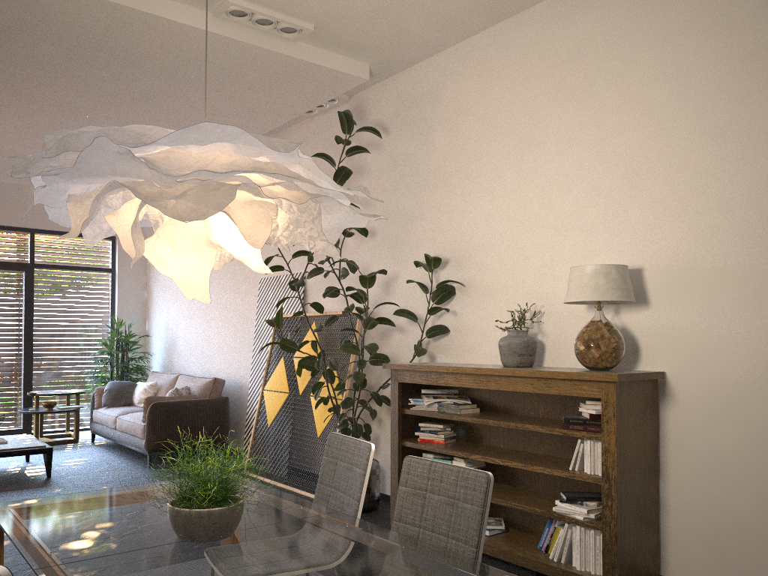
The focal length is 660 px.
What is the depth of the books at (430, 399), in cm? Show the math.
Edges: (409, 400), (456, 397)
Real size ~ 33.9 cm
Size in pixels = sqrt((456 - 409)**2 + (400 - 397)**2) = 47 px
Depth = focal length * real size / size in pixels = 660 * 33.9 / 47 = 476.0 cm
